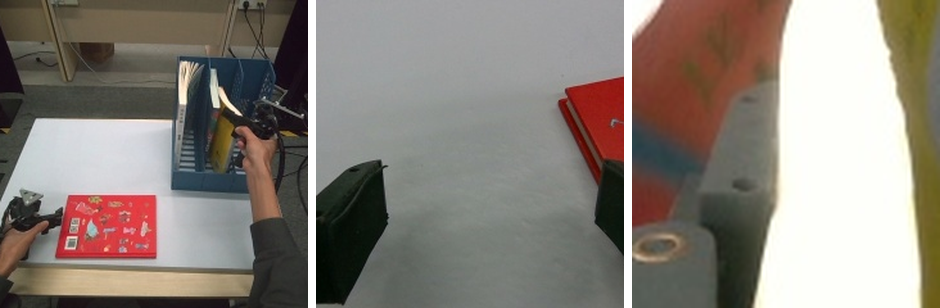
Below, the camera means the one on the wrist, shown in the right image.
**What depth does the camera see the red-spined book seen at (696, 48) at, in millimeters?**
It's about 98 millimeters away.

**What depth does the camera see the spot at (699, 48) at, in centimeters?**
Somewhere near 9.8 centimeters.

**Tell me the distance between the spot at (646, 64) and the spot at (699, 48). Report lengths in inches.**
Estimated: 0.5 inches.

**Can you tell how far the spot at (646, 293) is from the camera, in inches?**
Around 2.6 inches.

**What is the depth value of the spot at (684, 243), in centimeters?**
The spot at (684, 243) sits about 7.2 centimeters away.

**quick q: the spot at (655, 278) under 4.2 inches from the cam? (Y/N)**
Y.

